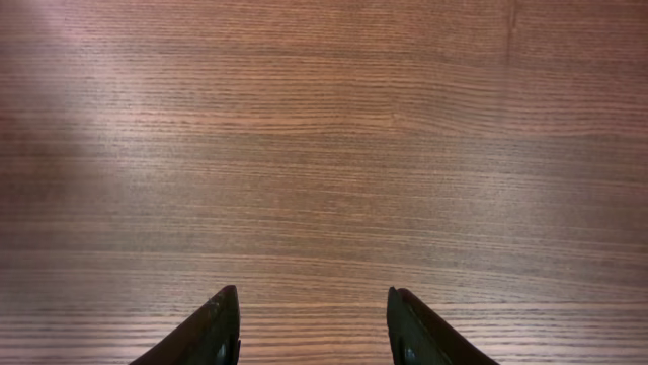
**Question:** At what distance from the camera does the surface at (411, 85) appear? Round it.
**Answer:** Around 22 cm.

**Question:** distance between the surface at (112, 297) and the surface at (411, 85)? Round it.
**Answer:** Around 25 cm, point to point.

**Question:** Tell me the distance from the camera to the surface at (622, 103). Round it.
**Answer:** Roughly 23 cm from the viewpoint.

